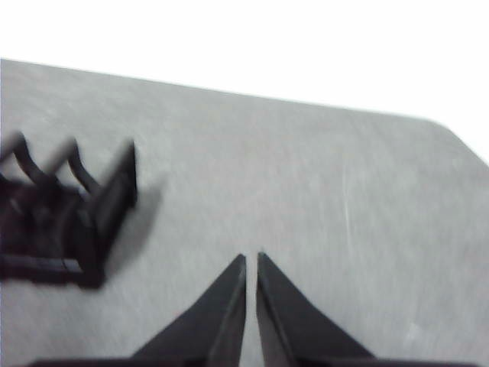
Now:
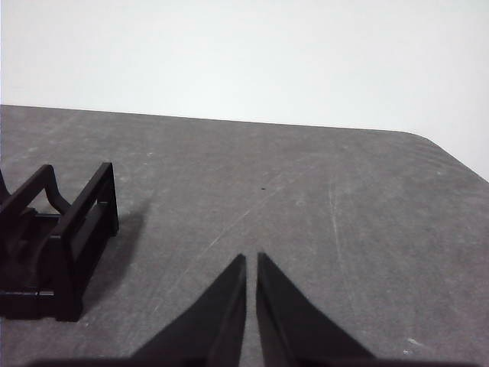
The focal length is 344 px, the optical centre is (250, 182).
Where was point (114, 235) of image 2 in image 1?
[133, 206]
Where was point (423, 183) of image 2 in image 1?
[437, 173]
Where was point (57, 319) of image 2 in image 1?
[79, 285]
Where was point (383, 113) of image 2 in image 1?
[404, 96]
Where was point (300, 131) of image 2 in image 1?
[317, 110]
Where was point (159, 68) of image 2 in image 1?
[179, 34]
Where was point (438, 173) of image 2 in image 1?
[454, 163]
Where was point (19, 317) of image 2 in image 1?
[44, 282]
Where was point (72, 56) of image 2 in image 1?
[91, 16]
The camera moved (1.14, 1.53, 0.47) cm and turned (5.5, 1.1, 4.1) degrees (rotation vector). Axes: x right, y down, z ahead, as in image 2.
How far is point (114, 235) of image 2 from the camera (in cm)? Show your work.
Match in image 1: (133, 206)
Lens distortion: small
Without the rotation = (133, 206) rotated by (-5.5, -1.1, -4.1) degrees = (127, 249)
Disparity in y = 249 - 235 = 14 px
Pixels from centre = 249 - 182 = 67 px
Depth = (focal length * move down - pixels from centre * move ahead) / disparity = (344 * 1.53 - 67 * 0.47) / 14 = (526.32 - 31.49) / 14 = 494.83 / 14 = 35.3 cm
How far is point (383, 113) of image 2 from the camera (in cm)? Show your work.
Match in image 1: (404, 96)
Lens distortion: small
Without the rotation = (404, 96) rotated by (-5.5, -1.1, -4.1) degrees = (388, 121)
Disparity in y = 121 - 113 = 8 px, too small to triangulate
Depth: about 73.1 cm
